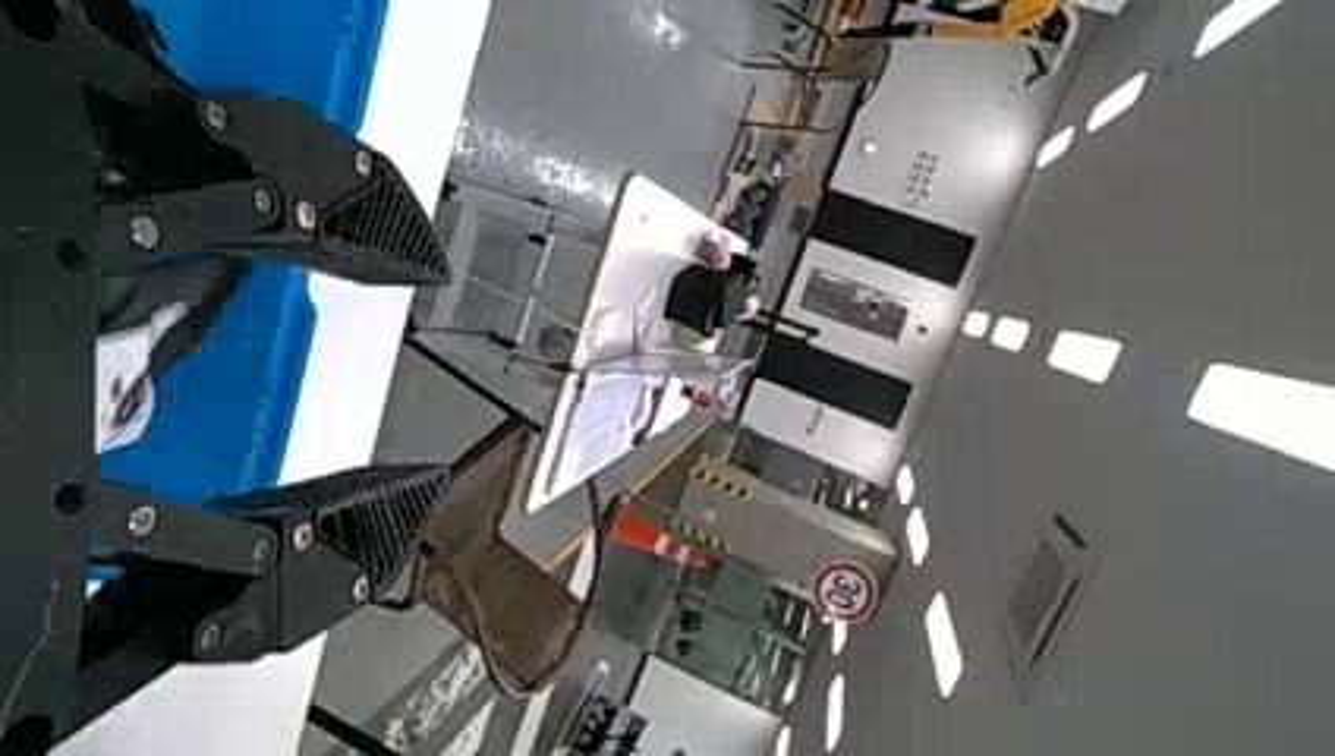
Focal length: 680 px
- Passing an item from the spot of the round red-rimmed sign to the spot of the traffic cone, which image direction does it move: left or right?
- left
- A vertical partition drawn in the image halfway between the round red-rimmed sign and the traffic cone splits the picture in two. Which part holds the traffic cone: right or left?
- left
